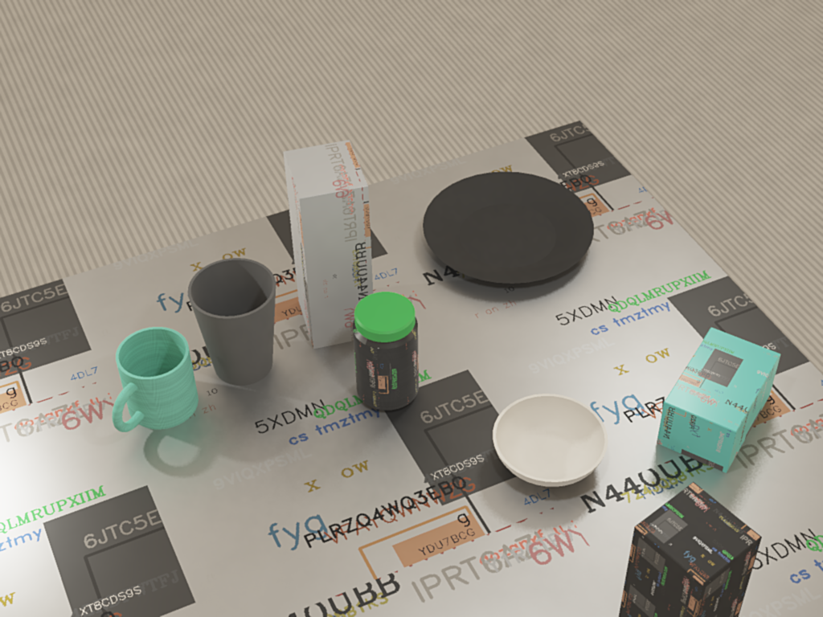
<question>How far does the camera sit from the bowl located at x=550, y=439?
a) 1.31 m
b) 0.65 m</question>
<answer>a)</answer>
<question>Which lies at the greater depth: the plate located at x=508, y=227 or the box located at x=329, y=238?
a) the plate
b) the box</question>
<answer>a)</answer>
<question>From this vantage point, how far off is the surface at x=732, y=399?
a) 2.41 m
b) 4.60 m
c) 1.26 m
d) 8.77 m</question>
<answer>c)</answer>
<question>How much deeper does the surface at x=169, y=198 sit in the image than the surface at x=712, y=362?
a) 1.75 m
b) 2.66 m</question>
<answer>a)</answer>
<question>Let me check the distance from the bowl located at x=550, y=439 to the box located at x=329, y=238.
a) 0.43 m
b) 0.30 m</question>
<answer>b)</answer>
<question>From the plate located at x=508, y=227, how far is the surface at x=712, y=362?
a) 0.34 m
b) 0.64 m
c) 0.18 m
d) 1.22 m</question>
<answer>a)</answer>
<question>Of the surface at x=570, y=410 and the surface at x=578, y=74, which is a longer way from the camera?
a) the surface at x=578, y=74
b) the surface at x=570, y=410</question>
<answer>a)</answer>
